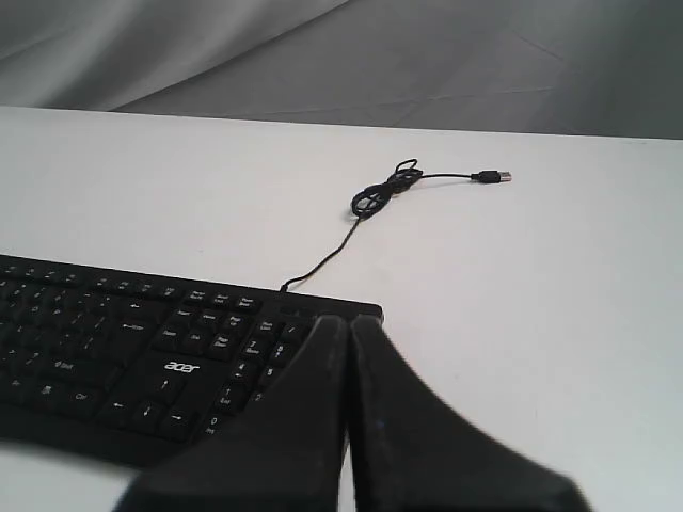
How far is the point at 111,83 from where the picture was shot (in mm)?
1041

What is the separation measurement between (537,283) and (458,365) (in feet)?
0.34

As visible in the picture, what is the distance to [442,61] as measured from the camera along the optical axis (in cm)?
88.2

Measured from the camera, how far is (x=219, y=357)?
1.071 ft

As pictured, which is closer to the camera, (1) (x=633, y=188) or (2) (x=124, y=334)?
(2) (x=124, y=334)

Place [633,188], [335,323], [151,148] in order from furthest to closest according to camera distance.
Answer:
[151,148]
[633,188]
[335,323]

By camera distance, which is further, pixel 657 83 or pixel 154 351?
pixel 657 83

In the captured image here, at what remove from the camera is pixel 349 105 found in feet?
3.17

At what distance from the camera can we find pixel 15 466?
29.5cm

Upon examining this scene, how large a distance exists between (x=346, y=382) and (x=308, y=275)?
12.75 inches

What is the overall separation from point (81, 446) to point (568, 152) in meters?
0.51

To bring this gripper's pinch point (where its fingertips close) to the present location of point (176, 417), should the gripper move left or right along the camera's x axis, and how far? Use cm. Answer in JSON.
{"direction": "left", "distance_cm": 9.3}

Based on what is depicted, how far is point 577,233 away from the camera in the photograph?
0.44 metres

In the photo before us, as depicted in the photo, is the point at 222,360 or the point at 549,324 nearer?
the point at 222,360

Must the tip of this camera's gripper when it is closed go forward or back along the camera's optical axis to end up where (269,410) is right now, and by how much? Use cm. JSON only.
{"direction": "back", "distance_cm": 4.5}

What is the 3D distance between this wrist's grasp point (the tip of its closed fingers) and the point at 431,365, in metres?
0.23

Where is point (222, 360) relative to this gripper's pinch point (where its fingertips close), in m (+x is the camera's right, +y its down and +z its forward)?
(-0.074, 0.044, 0.205)

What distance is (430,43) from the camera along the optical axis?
0.87m

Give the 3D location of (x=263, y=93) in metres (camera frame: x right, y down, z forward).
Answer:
(-0.146, -0.266, 0.991)

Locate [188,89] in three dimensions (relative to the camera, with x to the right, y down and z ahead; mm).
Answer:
(-293, -280, 1016)

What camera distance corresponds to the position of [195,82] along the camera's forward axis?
100.3 centimetres

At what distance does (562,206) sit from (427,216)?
0.12 meters

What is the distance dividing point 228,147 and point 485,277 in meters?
0.36

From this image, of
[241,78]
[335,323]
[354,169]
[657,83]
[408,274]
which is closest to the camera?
[335,323]

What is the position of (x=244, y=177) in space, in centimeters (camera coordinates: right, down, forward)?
(-10.3, -6.1, 56.6)

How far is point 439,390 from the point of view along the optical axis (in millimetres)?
320

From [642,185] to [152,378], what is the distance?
1.486 ft
